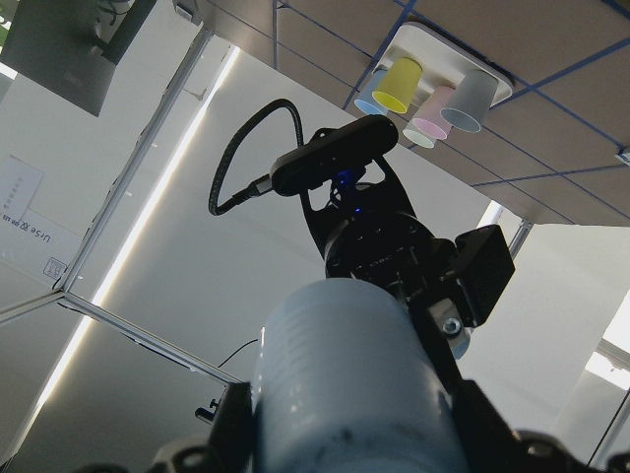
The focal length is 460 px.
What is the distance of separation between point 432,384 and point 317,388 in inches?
1.39

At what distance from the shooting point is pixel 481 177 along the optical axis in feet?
4.34

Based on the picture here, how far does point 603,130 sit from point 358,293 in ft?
2.48

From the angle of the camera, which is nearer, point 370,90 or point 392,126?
point 392,126

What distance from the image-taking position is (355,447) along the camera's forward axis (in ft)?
0.36

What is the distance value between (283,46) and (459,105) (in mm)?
588

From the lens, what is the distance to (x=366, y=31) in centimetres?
85.6

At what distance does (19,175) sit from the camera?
7.970 ft

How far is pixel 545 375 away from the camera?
8.899ft

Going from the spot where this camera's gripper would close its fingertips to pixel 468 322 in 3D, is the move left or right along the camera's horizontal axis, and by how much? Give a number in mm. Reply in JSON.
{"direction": "right", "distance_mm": 56}

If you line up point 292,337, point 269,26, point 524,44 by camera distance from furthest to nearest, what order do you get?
point 269,26, point 524,44, point 292,337

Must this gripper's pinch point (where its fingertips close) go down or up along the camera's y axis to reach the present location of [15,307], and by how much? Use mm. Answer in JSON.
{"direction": "down", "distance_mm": 136}

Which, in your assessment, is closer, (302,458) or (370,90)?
(302,458)

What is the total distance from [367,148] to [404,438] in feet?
0.66

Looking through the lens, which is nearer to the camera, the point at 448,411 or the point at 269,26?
the point at 448,411

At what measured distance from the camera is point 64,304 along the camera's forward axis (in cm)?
137.4

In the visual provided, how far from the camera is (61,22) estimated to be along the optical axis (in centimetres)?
96.9

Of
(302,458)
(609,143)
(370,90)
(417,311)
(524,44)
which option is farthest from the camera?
(370,90)

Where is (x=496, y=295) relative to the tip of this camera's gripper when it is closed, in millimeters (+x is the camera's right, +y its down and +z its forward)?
(73, -30, 56)

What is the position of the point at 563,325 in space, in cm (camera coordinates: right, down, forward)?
(144.6, 52.2, 268.2)

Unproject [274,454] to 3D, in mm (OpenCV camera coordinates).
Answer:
(-11, 55, 116)

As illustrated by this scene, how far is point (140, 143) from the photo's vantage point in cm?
135.8

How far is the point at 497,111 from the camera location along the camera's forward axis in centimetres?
88.2

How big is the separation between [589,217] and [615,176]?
0.998 feet

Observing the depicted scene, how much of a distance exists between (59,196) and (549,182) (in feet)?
7.76

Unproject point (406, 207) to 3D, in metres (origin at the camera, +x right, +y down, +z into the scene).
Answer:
(0.058, -0.019, 0.298)

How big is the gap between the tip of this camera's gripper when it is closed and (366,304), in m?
0.03
